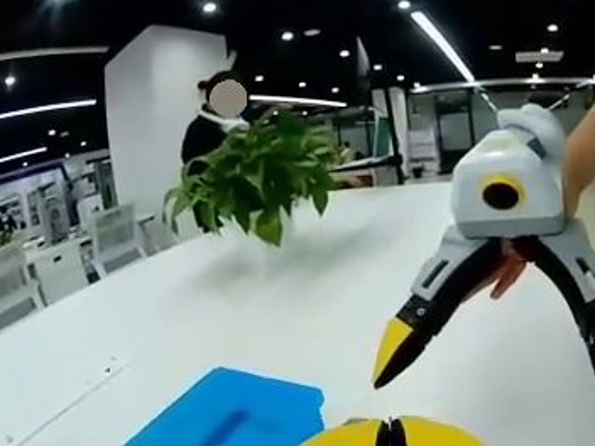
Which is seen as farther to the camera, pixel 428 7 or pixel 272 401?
pixel 428 7

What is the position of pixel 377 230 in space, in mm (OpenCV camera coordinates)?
(213, 20, 937)

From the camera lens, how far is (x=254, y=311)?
1.825 feet

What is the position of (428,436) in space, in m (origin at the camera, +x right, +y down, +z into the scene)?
(0.034, 0.060, 0.082)

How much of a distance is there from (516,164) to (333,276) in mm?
497

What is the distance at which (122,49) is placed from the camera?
125.91 inches

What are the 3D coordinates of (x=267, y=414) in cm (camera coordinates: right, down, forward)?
(-3.4, 16.9, 28.9)

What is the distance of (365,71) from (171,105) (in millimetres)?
1987

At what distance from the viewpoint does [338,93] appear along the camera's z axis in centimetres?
549.3

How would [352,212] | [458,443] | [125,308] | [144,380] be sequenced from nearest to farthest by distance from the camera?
[458,443]
[144,380]
[125,308]
[352,212]

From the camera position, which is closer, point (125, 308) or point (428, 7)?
point (125, 308)

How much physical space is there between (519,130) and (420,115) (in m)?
5.744

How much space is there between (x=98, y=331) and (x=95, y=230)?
7.487 ft

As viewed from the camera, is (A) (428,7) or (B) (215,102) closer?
(B) (215,102)

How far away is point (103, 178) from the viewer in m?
5.293

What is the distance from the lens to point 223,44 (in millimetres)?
3677

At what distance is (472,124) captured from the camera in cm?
500.2

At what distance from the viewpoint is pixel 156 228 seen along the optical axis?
3.041 meters

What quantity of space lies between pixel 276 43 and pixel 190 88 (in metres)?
1.547

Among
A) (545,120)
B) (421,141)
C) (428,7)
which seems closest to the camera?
(545,120)

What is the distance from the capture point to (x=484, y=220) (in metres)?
0.206

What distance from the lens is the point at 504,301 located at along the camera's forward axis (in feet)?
1.344

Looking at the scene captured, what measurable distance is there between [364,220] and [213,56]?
326.7 cm
